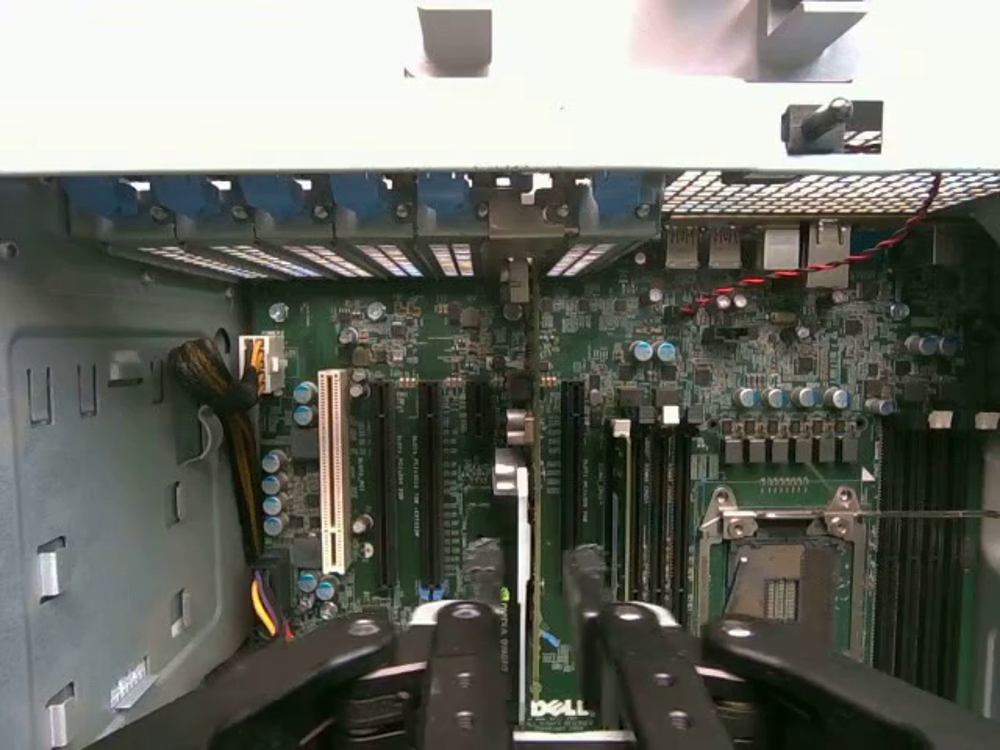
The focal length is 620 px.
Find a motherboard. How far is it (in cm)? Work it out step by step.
Position in the image: (463, 430)
Edges: (266, 516), (969, 447)
Span in pixels = √((969 - 266)² + (516 - 447)²) = 706 px
True span ≈ 31.0 cm
Distance from the camera = focal length · true span / span in pixels = 620 · 31.0 / 706 = 27.2 cm
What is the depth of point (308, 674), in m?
0.09
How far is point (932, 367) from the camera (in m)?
0.27
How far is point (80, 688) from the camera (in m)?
0.16
